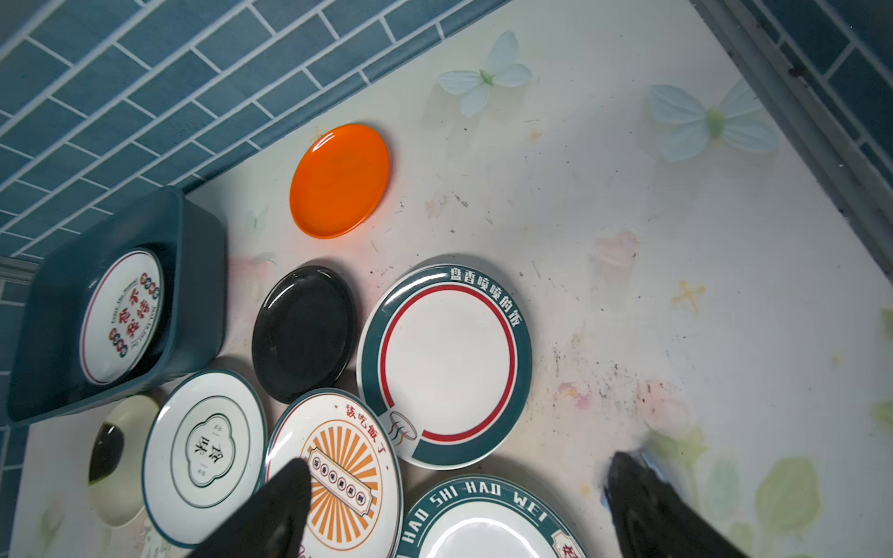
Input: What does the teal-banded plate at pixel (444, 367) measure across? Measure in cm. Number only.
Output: 17.6
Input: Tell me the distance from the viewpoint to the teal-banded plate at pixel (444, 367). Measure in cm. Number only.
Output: 31.7
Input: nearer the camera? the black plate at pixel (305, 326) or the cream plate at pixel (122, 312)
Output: black plate
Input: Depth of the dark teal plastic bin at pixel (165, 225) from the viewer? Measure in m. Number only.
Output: 0.492
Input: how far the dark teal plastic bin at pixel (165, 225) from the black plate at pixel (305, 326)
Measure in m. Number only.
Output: 0.323
